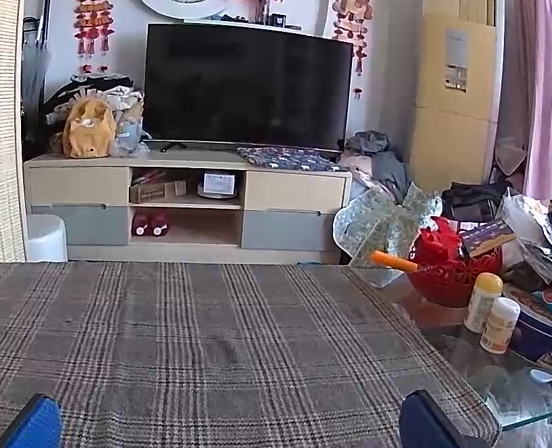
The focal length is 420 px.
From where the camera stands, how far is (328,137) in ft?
7.46

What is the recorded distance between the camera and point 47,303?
0.61m

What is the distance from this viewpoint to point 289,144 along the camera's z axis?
223.5cm

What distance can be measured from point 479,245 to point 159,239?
146.3 cm

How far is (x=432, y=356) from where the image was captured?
579 mm

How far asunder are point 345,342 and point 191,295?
27.4 cm

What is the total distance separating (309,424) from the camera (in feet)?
1.38

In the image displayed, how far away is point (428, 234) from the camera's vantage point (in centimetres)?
81.2

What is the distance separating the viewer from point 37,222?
4.993 ft

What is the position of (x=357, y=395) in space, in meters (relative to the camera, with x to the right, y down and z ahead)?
(0.105, 0.208, 0.479)

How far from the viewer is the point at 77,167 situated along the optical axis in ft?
5.47

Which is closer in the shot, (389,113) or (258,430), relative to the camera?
(258,430)

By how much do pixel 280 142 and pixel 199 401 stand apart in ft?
6.24

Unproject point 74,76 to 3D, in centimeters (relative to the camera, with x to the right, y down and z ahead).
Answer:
(-100.7, -79.2, 188.2)

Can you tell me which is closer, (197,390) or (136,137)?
(197,390)

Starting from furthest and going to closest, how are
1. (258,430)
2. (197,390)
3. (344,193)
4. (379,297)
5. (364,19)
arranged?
(364,19), (344,193), (379,297), (197,390), (258,430)

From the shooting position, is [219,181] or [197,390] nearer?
[197,390]

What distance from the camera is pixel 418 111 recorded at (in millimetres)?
2136

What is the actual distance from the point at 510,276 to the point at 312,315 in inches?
16.81

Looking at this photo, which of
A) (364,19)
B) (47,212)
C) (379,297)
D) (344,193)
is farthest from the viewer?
(364,19)

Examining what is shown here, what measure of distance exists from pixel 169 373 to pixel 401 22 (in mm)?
2498

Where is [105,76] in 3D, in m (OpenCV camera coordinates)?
(-0.840, -0.774, 1.911)

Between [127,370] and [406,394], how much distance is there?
14.05 inches
